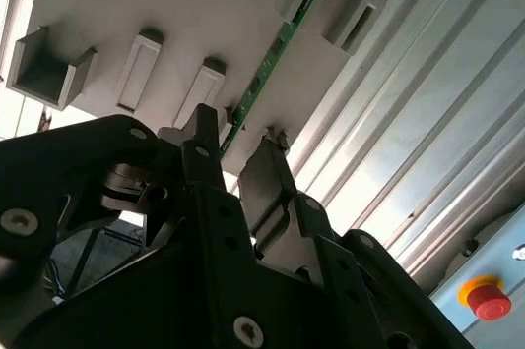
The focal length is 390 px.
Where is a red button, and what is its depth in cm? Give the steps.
Position in the image: (489, 303)
Endpoints: (481, 286), (497, 317)
Size in pixels = √((497 − 481)² + (317 − 286)²) = 35 px
Physical size ≈ 2.7 cm
Depth = focal length × physical size ÷ size in pixels = 390 × 2.7 ÷ 35 = 30.1 cm
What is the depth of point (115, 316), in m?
0.066
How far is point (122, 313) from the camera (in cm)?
6.7
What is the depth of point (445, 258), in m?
0.363
